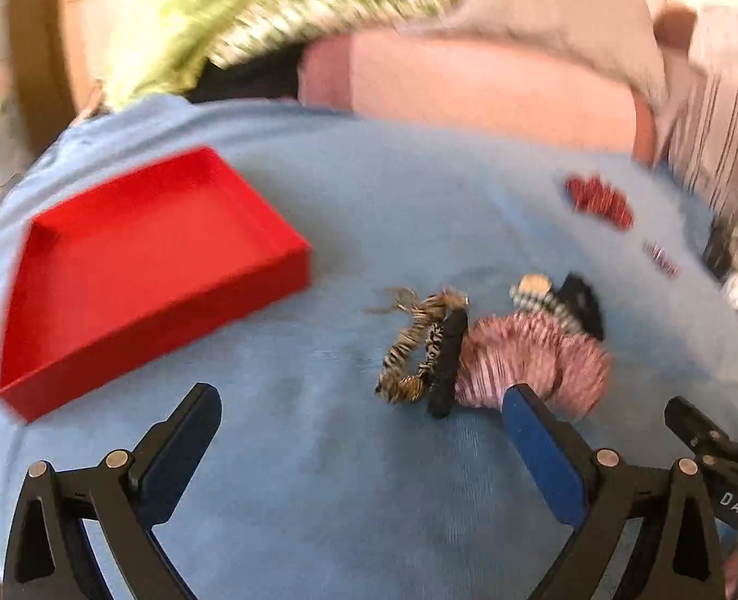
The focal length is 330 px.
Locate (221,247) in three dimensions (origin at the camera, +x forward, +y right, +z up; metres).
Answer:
(0.250, -0.120, 0.042)

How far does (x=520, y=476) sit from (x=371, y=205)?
25.9 centimetres

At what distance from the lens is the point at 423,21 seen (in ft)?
1.472

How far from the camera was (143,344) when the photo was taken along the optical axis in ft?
0.537

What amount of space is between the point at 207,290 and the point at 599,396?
22.5 cm

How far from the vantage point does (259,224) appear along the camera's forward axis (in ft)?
0.864

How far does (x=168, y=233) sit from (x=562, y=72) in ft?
2.398

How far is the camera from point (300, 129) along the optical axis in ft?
1.494

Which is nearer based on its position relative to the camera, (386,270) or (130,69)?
(386,270)

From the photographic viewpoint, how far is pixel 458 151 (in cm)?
43.0

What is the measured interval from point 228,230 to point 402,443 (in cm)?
22.1

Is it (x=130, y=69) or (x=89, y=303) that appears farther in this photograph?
(x=130, y=69)

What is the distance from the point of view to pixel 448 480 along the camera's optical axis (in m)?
0.140

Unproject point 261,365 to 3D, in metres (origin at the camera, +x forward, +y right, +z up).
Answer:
(0.182, -0.062, -0.038)

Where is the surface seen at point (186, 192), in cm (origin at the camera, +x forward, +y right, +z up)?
(30.5, -19.5, 11.4)

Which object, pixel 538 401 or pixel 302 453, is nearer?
pixel 538 401

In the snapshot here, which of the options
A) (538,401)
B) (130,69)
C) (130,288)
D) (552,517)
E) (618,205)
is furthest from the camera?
(130,69)

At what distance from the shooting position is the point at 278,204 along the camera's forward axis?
0.997 feet

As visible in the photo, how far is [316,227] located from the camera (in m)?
0.281

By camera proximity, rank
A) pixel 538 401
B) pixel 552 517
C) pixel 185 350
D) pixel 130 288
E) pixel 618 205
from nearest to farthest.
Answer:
pixel 538 401 < pixel 552 517 < pixel 185 350 < pixel 130 288 < pixel 618 205

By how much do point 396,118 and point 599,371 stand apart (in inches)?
21.72

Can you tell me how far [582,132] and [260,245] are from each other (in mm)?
668

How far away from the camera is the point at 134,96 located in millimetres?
454
